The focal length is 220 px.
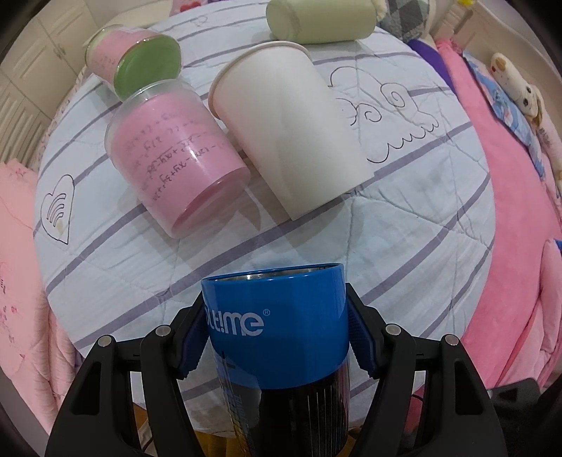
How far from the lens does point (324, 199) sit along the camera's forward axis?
3.70 inches

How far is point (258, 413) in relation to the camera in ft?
0.214

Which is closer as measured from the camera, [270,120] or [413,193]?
[270,120]

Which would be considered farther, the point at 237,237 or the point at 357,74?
the point at 357,74

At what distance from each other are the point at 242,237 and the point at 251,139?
0.059 meters

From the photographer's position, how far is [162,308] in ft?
0.394

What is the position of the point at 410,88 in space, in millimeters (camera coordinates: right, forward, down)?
(151, 170, -161)

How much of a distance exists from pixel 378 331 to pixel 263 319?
0.148 feet

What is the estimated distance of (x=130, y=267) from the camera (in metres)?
0.122

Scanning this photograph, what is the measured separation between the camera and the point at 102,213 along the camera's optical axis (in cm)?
12.6

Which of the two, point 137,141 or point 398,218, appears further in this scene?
point 398,218

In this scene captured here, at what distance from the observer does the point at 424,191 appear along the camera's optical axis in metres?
0.147

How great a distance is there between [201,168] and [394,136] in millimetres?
160

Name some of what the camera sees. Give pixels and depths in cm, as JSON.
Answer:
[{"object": "blue cup", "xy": [278, 327], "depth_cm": 6.8}]

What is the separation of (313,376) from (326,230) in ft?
0.299

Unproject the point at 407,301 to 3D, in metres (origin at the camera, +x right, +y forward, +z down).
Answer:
(0.095, 0.130, 0.051)

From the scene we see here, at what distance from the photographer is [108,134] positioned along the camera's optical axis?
0.262ft

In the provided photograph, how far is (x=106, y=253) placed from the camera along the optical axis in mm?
122
